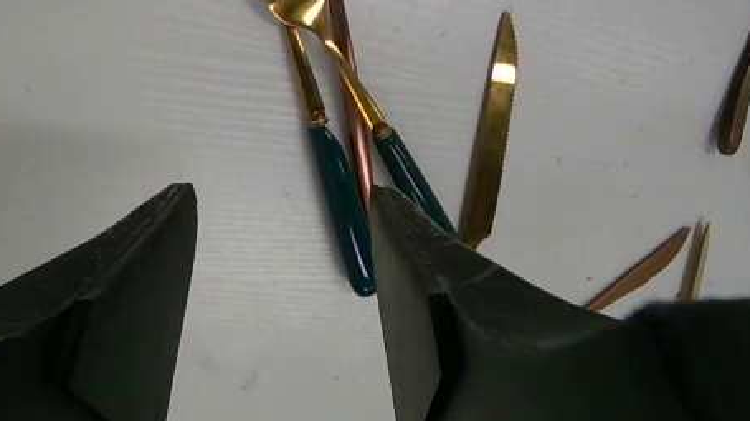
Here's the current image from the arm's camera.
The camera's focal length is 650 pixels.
Seen from the camera, would moving leftward make the gripper's sideways miss of the gold knife @ (494, 114) worse?
yes

Would nudging the gold knife @ (494, 114) a little to the left in the camera's view make the gap between the gold knife @ (494, 114) and the gripper larger or smaller?
smaller

